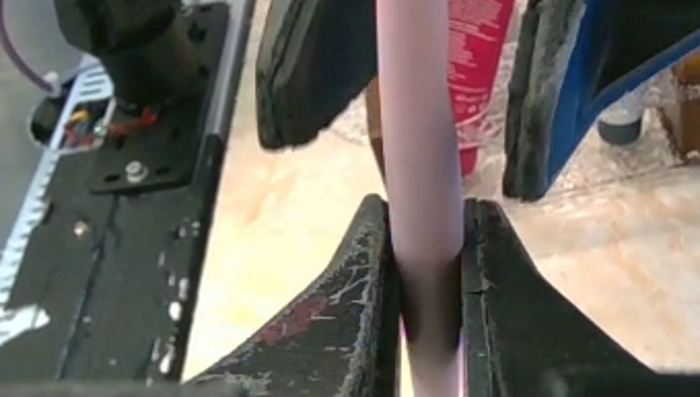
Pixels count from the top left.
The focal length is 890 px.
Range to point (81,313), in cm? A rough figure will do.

Approximately 55 cm.

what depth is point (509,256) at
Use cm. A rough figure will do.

Approximately 11 cm.

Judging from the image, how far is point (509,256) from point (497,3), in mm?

Approximately 351 mm.

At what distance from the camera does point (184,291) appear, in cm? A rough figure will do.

Approximately 55 cm.

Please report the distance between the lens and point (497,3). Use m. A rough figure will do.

Approximately 0.44 m.

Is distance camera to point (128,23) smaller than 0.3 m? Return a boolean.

False

